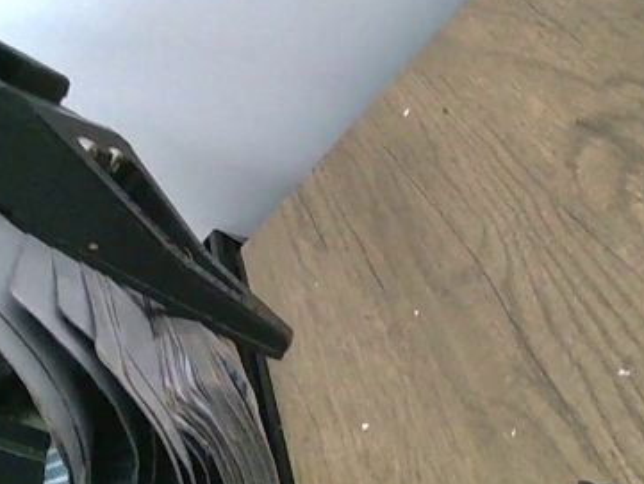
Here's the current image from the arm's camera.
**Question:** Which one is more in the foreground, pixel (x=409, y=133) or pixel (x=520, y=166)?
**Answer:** pixel (x=520, y=166)

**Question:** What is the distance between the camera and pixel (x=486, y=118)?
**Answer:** 0.494 m

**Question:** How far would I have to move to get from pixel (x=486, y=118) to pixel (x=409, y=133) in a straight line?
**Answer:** 0.076 m

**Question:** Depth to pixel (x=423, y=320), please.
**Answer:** 0.444 m

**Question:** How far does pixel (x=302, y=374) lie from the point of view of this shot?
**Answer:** 0.512 m

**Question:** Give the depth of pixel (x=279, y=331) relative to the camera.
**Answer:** 0.154 m

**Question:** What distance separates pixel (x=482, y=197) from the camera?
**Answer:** 0.459 m

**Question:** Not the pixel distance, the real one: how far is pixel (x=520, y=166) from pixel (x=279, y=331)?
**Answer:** 0.328 m

